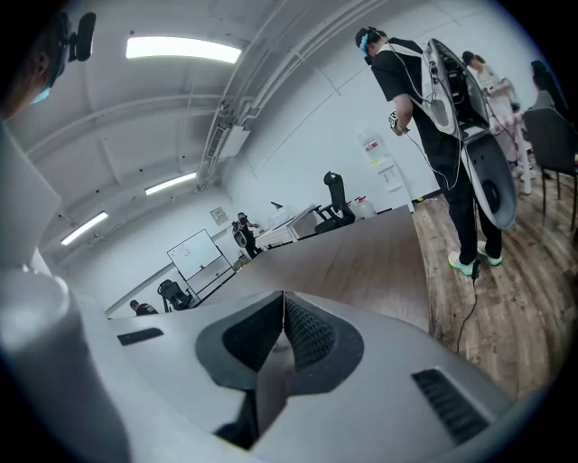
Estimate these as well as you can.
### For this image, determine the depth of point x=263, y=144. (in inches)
105.6

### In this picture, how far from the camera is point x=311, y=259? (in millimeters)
575

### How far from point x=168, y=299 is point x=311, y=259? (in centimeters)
352.4

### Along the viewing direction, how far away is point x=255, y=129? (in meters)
2.616

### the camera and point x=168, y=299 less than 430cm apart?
Yep

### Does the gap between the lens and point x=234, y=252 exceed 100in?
Yep

